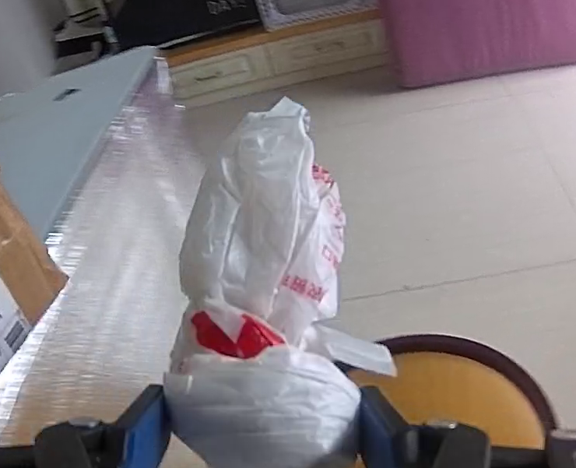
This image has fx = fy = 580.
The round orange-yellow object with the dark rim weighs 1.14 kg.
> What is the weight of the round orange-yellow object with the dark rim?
1.14 kg
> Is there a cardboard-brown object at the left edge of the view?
Yes, there is.
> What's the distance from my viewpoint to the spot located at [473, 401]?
0.523m
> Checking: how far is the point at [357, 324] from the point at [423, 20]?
1.103m
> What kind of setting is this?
It is an indoor room with a pale tiled floor.
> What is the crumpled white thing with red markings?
A plastic bag
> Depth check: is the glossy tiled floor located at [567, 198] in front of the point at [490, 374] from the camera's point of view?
no
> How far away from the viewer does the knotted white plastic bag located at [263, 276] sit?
0.137m
